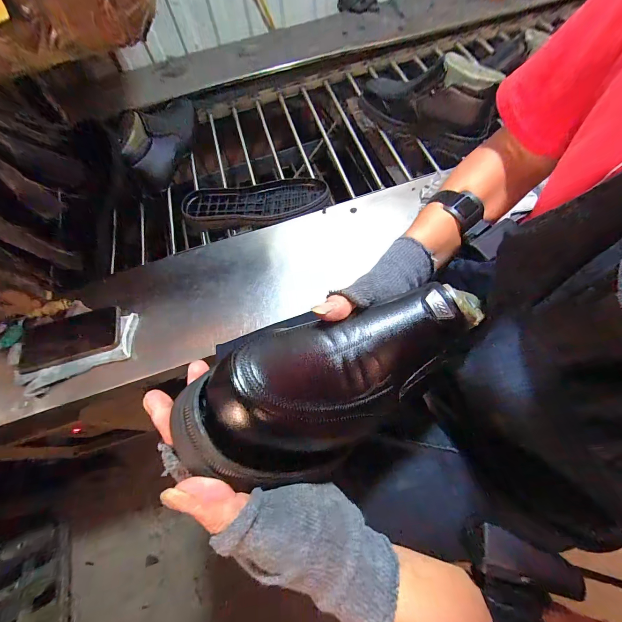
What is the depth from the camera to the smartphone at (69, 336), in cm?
50.3
